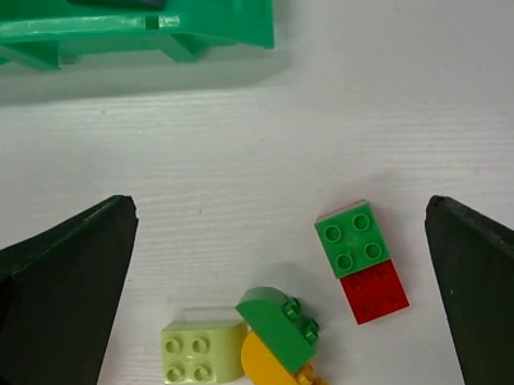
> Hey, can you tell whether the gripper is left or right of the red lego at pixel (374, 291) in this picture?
Left
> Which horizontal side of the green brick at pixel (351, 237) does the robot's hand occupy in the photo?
Left
